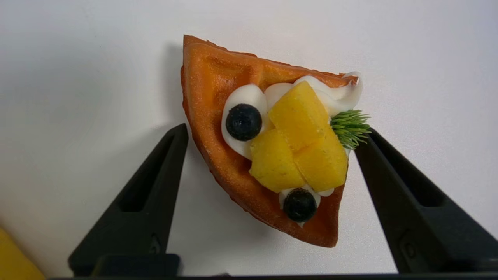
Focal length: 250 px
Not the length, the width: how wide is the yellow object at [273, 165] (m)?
0.016 meters
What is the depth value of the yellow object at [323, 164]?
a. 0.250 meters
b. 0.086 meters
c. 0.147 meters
b
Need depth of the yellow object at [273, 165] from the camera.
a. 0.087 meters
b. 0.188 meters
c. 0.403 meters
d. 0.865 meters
a
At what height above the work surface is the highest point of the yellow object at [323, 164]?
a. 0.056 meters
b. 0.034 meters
a
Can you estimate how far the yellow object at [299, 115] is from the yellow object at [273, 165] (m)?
0.020 meters
